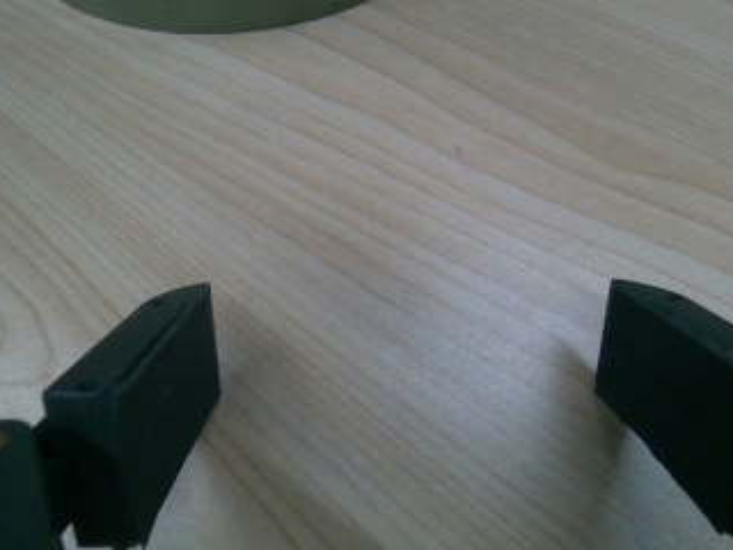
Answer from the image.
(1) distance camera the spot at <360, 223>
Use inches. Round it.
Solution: Approx. 5 in
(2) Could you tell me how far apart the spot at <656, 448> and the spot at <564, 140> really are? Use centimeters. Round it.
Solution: Approx. 9 cm
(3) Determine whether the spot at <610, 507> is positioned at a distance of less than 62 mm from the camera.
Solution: No
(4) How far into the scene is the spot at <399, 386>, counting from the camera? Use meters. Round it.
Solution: Approx. 0.10 m
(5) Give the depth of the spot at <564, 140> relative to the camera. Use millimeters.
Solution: Approx. 134 mm
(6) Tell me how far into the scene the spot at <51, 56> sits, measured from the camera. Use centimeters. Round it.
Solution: Approx. 15 cm
